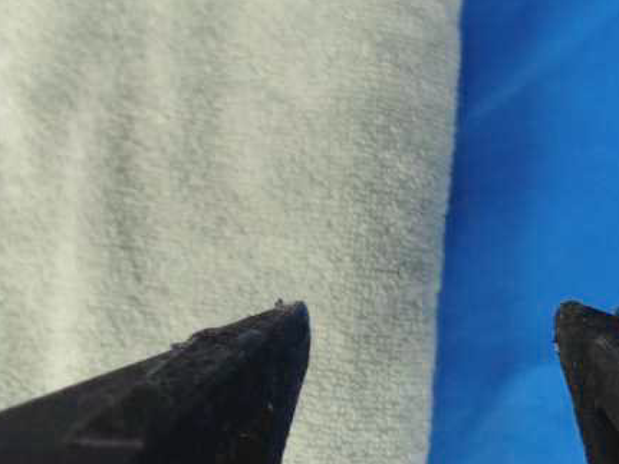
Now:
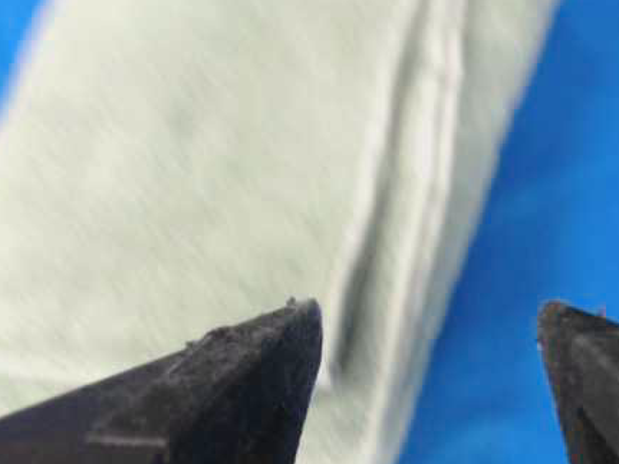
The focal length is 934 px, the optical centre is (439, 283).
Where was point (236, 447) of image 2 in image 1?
on the gripper
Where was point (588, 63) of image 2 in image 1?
out of view
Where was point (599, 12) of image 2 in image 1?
out of view
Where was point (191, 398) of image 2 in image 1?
on the gripper
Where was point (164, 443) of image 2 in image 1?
on the gripper
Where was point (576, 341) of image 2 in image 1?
on the gripper
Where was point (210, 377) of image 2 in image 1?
on the gripper
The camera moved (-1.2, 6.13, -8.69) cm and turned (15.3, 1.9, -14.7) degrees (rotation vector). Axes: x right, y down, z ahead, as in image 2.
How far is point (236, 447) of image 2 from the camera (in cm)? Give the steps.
In image 1: it moves with the camera, so can't triangulate
Estimated depth: about 12.3 cm
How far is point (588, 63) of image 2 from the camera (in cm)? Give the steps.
In image 1: out of view, so can't triangulate
Estimated depth: about 42.0 cm
